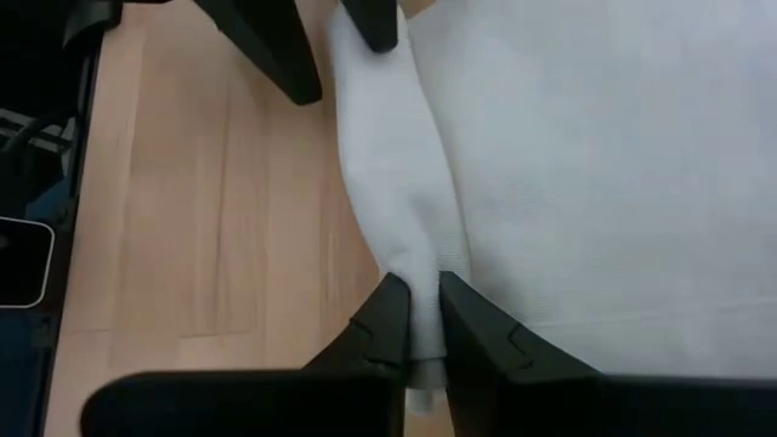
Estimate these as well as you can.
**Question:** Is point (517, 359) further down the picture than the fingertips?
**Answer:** Yes.

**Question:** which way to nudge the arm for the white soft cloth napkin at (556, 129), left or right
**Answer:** Right, no doubt.

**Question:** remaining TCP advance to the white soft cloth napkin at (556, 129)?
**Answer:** I'd say 0.7 cm.

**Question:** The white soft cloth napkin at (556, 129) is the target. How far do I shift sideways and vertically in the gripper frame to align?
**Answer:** You'd move 3.3 cm to the right and 4.2 cm up.

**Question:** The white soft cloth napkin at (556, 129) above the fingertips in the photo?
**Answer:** Yes.

